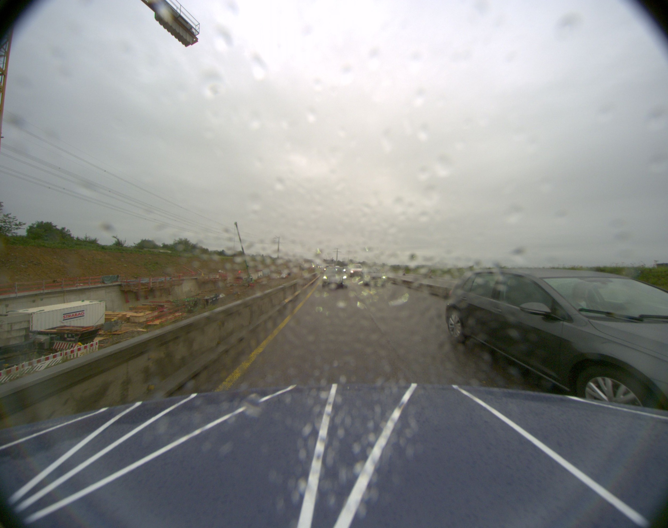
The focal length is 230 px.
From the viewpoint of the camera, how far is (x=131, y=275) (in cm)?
4185

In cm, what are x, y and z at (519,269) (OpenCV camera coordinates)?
(2215, 39, 2817)

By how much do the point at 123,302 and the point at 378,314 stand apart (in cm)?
4447

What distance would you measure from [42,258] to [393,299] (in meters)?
49.6

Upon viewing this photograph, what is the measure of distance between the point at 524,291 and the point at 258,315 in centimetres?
562

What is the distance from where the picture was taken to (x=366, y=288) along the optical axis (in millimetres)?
16792

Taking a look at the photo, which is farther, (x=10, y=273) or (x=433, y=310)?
(x=10, y=273)

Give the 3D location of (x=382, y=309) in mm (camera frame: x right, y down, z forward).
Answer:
(1800, 1612, 8890)

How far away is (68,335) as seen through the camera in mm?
19114

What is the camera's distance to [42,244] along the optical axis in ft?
117

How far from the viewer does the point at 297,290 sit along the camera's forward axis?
41.7ft

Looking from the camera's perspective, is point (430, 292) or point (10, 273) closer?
point (430, 292)

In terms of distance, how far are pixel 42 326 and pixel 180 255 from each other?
50.1m

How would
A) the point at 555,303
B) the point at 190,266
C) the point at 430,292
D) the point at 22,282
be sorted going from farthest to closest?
the point at 190,266 → the point at 22,282 → the point at 430,292 → the point at 555,303

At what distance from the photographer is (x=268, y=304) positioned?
6.92 m

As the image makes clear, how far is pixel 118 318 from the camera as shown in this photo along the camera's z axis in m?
24.1

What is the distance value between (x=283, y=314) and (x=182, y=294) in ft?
171

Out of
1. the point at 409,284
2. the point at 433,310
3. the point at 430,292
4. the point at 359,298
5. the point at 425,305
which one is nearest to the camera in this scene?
the point at 433,310

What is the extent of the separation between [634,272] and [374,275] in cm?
1925

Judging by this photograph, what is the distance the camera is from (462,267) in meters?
40.7

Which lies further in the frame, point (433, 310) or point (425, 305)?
point (425, 305)

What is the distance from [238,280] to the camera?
70479mm

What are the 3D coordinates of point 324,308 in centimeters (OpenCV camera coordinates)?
(-41, 164, 920)
